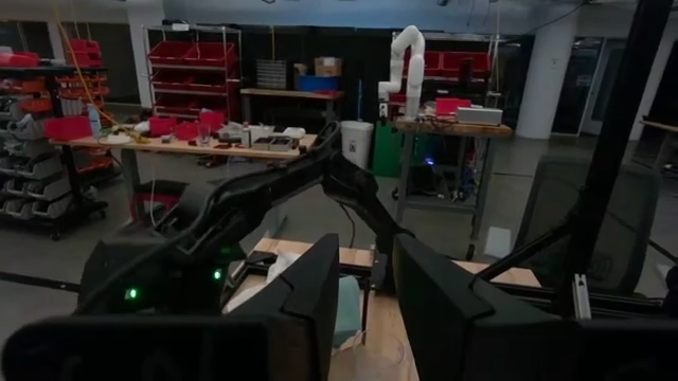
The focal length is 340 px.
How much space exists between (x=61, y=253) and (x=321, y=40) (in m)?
4.220

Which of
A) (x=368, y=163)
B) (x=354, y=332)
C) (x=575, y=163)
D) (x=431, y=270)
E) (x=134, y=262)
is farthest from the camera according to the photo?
(x=368, y=163)

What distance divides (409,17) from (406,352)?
215.81 inches

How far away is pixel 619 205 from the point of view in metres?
1.406

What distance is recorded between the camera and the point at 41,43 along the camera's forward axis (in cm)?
477.2

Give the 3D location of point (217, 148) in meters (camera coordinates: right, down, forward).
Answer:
(-0.882, -0.321, 2.443)

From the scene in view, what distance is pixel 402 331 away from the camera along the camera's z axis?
0.693 m

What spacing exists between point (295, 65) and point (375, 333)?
4.984 m

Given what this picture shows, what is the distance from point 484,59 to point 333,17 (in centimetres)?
234.7

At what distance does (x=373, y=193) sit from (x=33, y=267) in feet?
9.505

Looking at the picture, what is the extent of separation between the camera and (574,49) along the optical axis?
5.275 meters

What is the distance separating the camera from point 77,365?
0.113 feet

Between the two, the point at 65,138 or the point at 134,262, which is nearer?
the point at 134,262

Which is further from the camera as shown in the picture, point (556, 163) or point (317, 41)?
point (317, 41)

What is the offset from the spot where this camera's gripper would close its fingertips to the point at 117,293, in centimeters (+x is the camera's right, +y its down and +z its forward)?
(-20.3, 6.7, 18.2)

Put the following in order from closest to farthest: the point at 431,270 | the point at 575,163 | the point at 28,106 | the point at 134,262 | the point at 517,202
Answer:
the point at 431,270 → the point at 134,262 → the point at 575,163 → the point at 28,106 → the point at 517,202

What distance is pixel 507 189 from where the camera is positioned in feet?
13.633

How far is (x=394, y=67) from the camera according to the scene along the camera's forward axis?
241.6 cm

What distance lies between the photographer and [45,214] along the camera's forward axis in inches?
107.95

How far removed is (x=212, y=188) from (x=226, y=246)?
2.49 inches

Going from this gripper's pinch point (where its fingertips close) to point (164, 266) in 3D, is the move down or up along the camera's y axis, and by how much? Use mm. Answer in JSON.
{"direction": "down", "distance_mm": 49}

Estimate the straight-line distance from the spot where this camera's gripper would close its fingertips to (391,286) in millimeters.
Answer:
738

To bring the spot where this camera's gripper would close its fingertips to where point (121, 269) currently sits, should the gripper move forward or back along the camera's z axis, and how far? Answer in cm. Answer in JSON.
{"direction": "forward", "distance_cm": 18.8}

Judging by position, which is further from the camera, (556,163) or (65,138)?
(65,138)

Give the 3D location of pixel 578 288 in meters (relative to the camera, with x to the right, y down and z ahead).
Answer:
(0.496, 0.198, 0.708)

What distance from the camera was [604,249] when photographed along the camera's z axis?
137.7 cm

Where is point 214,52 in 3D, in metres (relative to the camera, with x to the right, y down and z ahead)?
(-1.908, -2.129, 5.131)
